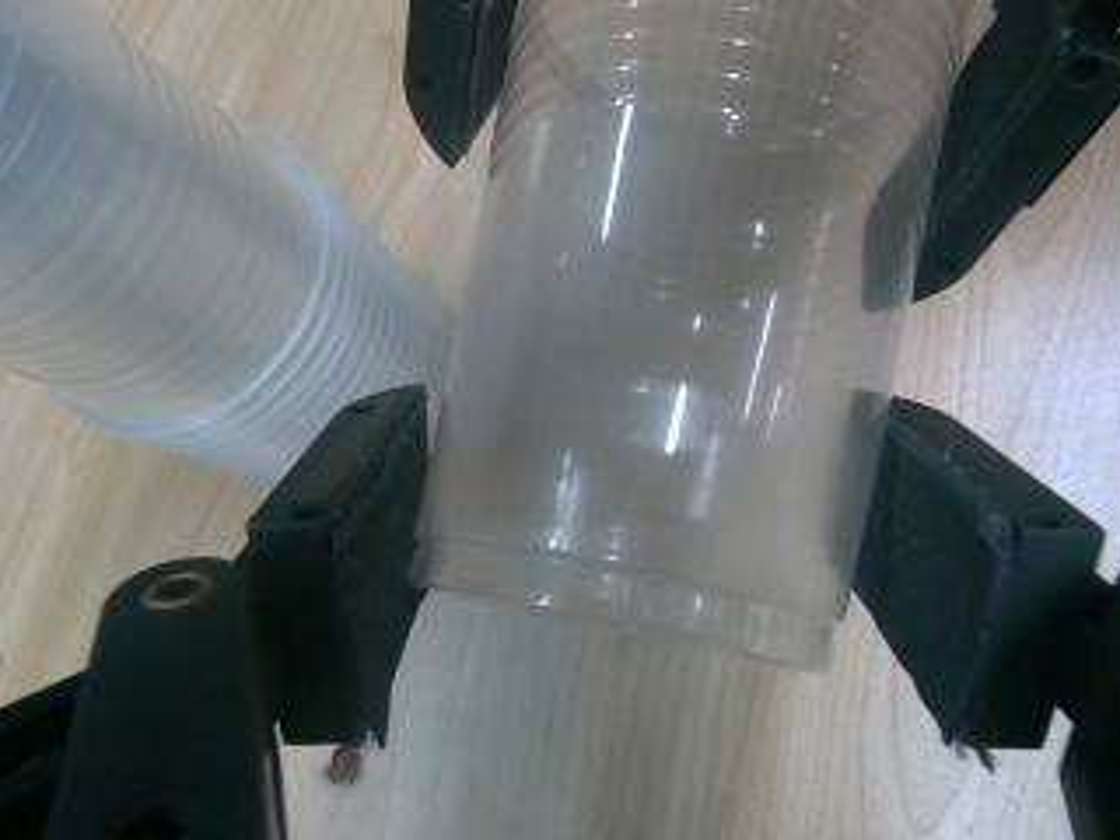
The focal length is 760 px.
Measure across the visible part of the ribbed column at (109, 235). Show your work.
True span ≈ 5.4 cm
Opposite edges: (35, 375), (185, 94)
Apparent span = √((185 - 35)² + (375 - 94)²) = 319 px
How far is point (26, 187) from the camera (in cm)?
10.2
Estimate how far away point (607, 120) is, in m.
0.081
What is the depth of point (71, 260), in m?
0.110
